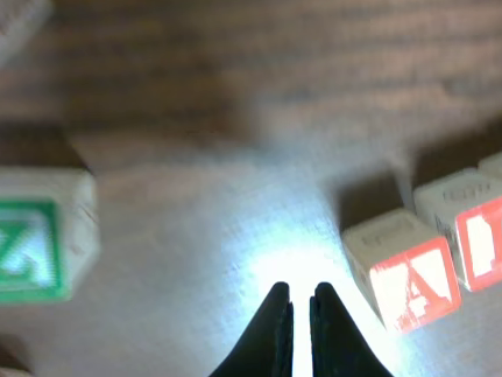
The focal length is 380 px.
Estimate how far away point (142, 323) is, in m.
0.143
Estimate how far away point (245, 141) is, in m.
0.135
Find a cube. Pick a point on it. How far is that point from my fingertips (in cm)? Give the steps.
Where the fingertips would meet: at (294, 305), depth ~ 9.5 cm
Cube: at (397, 253), depth ~ 12.6 cm
Forward = object depth - fingertip depth = 12.6 - 9.5 = 3.1 cm
Right of the fingertips ~ 3.4 cm
Down from the fingertips ~ -0.6 cm
Straight-line distance = sqrt(forward**2 + right**2 + down**2) = sqrt(3.1**2 + 3.4**2 + (-0.6)**2) = 4.6 cm
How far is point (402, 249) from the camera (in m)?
0.128
